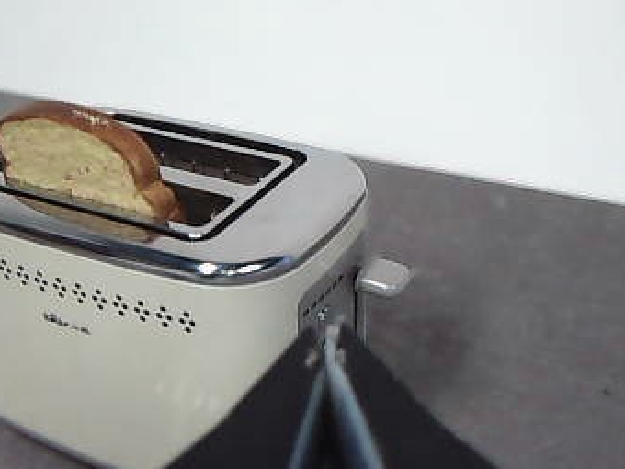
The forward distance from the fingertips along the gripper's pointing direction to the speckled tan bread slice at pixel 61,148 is 32 cm.
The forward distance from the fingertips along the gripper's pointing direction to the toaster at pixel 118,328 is 28 cm.
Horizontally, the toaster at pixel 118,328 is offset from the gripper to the left.
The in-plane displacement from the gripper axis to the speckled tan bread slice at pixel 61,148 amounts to 14 cm to the left and 7 cm down.
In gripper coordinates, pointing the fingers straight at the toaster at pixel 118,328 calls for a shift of 11 cm to the left and 15 cm down.
